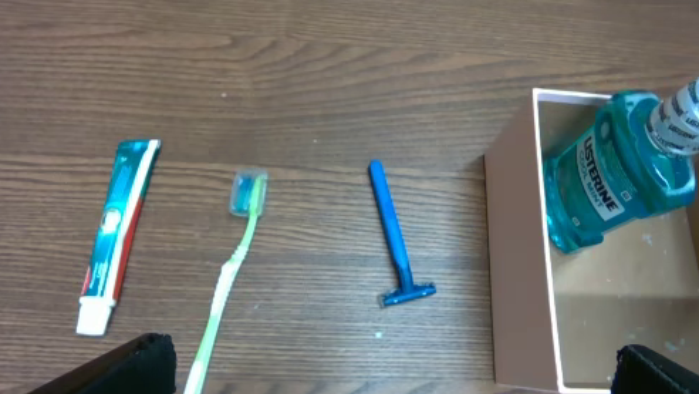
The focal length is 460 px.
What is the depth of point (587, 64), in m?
0.443
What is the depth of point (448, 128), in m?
0.398
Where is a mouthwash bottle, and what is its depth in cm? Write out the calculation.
Location: (620, 179)
Opposite edges: (615, 94), (664, 211)
Size in the image = √((664 - 615)² + (211 - 94)²) = 127 px
True size ≈ 7.2 cm
Depth = focal length × true size / size in the image = 460 × 7.2 / 127 = 26.1 cm
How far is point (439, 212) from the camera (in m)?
0.372
